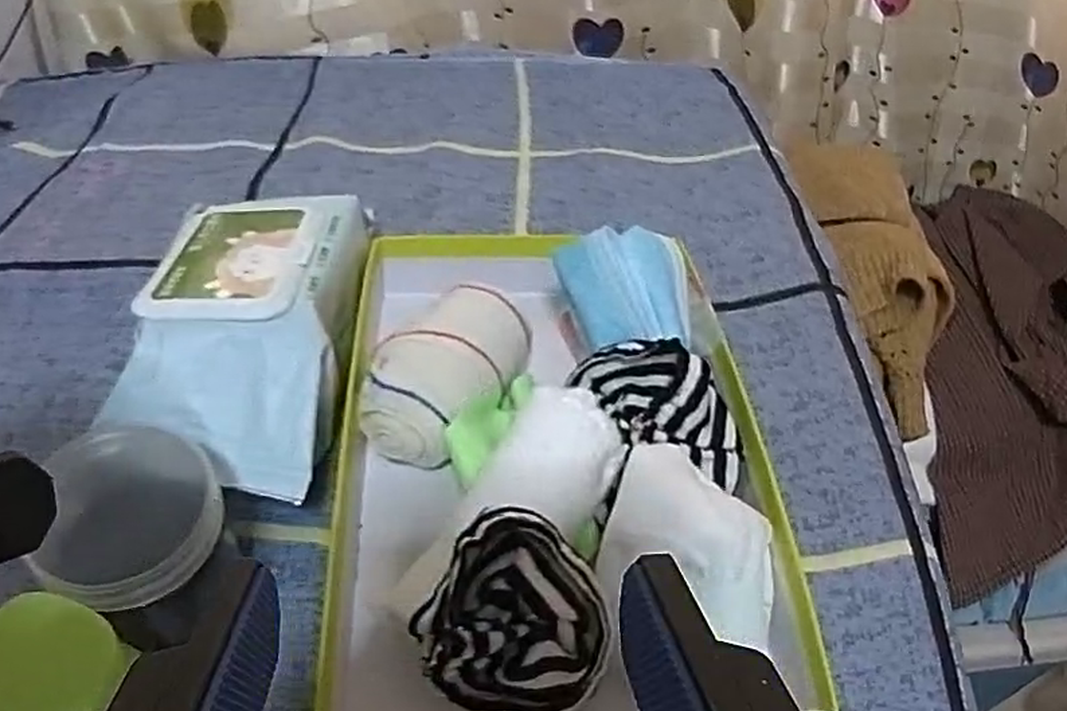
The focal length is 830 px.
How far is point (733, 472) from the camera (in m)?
0.296
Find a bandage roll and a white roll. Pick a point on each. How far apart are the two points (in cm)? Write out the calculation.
Bandage roll: pixel (448, 364), depth ≈ 31.2 cm
White roll: pixel (555, 452), depth ≈ 27.6 cm
Offset across the image ≈ 4.6 cm
Depth offset = 31.2 - 27.6 = 3.6 cm
Total distance = √(offset across the image² + depth offset²) = √(4.6² + 3.6²) = 5.8 cm
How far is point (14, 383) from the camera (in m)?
0.376
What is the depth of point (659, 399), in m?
0.291
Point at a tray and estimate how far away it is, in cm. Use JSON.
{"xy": [343, 526], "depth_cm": 28.2}
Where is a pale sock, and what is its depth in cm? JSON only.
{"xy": [696, 526], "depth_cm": 24.2}
